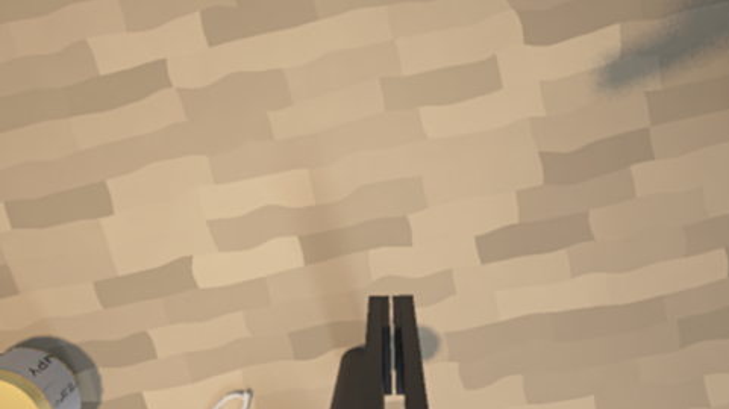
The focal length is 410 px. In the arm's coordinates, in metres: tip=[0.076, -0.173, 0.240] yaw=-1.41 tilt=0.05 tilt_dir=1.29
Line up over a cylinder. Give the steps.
Cylinder: pixel (346, 396)
Where the gripper would land: (397, 182)
Error right in the image ≈ -0.038 m
Error up in the image ≈ -0.134 m
Image right, in the arm's axes = (cos(yaw), sin(yaw)) = (cos(-1.41), sin(-1.41)) = (0.160, -0.987)
Image up, in the arm's axes = (-sin(yaw), cos(yaw)) = (0.987, 0.160)
Move = error right × image right + error up × image up = -0.038 × (0.160, -0.987) + (-0.134) × (0.987, 0.160) = (-0.138, 0.016) m
New position = tip + move = (0.076, -0.173) + (-0.138, 0.016) = (-0.062, -0.157) m
Length of the move = √((-0.138)² + 0.016²) = 0.139 m
Lined up to begin with (within 0.02 m)? 0.139 ≥ 0.02, so no
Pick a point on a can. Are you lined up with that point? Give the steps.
Can: pixel (37, 394)
Where the gripper would land: (397, 182)
Error right in the image ≈ -0.273 m
Error up in the image ≈ -0.148 m
Image right, in the arm's axes = (cos(yaw), sin(yaw)) = (cos(-1.41), sin(-1.41)) = (0.160, -0.987)
Image up, in the arm's axes = (-sin(yaw), cos(yaw)) = (0.987, 0.160)
Move = error right × image right + error up × image up = -0.273 × (0.160, -0.987) + (-0.148) × (0.987, 0.160) = (-0.190, 0.246) m
New position = tip + move = (0.076, -0.173) + (-0.190, 0.246) = (-0.114, 0.073) m
Length of the move = √((-0.190)² + 0.246²) = 0.311 m
Lined up (within 0.02 m)? 0.311 ≥ 0.02, so no
